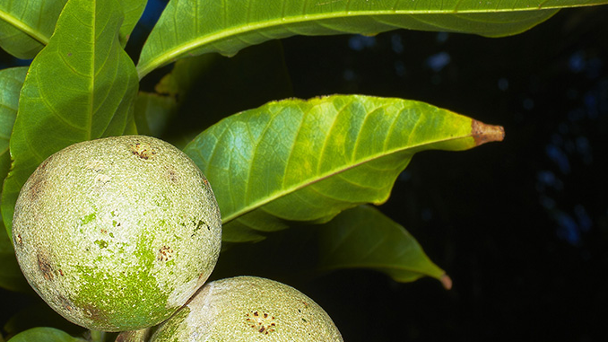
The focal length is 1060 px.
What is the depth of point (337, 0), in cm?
31.0
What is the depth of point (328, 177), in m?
0.33
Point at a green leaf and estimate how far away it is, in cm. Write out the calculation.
Location: (318, 156)
Edges: (209, 180), (501, 128)
Apparent span = sqrt((501 - 209)**2 + (180 - 128)**2) = 297 px
True span ~ 9.2 cm
Distance from the camera = focal length * true span / apparent span = 1060 * 9.2 / 297 = 32.8 cm
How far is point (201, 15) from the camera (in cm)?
32.6
